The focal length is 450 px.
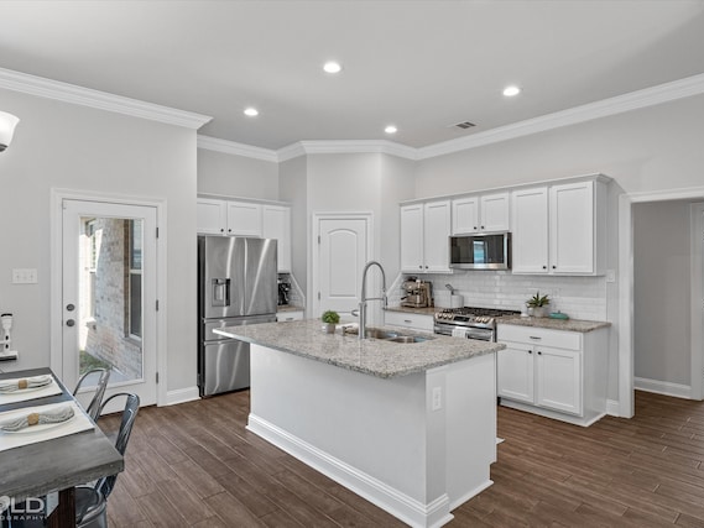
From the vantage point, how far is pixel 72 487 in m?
1.53

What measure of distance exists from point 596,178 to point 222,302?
13.0ft

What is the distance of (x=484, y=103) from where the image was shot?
173 inches

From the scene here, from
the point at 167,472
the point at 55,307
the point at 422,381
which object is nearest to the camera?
the point at 422,381

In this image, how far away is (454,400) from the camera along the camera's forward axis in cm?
268

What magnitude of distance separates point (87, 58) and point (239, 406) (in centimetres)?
335

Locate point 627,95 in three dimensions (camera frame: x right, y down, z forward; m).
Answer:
(2.54, -1.55, 4.15)

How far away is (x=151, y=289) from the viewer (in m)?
4.52

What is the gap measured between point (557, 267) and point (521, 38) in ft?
7.28

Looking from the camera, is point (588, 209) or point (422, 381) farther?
point (588, 209)

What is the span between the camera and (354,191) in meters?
5.73

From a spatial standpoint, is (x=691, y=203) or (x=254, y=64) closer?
(x=254, y=64)

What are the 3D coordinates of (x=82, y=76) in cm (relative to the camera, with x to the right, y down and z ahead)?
(-226, -157, 380)

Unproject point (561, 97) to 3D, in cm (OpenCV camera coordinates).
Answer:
(195, -156, 421)

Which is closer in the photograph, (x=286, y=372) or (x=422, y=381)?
(x=422, y=381)

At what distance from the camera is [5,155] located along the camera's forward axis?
3746 millimetres

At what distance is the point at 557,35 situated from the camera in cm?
310

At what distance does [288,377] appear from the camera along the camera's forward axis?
3503 millimetres

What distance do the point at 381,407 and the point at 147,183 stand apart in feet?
10.8

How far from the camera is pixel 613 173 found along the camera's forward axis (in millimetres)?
4346

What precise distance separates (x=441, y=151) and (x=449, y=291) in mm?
1813

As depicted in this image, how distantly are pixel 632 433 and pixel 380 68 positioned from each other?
3.71 m

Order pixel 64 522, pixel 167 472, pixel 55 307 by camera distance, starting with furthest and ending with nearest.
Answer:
pixel 55 307
pixel 167 472
pixel 64 522
